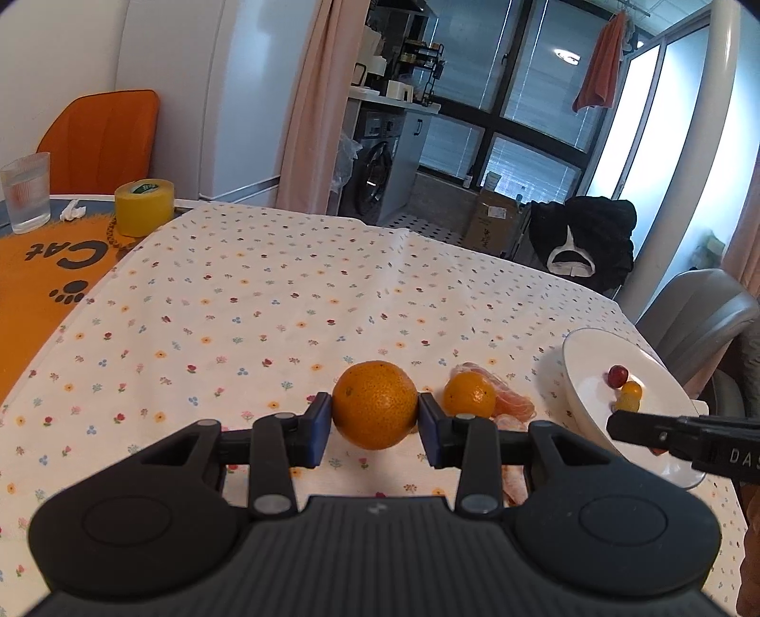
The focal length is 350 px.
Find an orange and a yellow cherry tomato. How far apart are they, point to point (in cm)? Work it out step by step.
Orange: at (373, 397), depth ≈ 13.9 cm
Yellow cherry tomato: at (629, 388), depth ≈ 27.8 cm
Offset across the image ≈ 25.3 cm
Depth offset = 27.8 - 13.9 = 13.9 cm
Distance = sqrt(offset across the image^2 + depth offset^2) = sqrt(25.3^2 + 13.9^2) = 28.9 cm
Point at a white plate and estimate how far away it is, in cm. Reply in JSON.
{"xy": [589, 350], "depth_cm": 32.1}
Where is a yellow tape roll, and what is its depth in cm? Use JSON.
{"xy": [143, 204], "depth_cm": 32.7}
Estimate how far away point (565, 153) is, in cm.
219.1
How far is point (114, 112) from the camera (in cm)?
65.1
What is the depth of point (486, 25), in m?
1.959
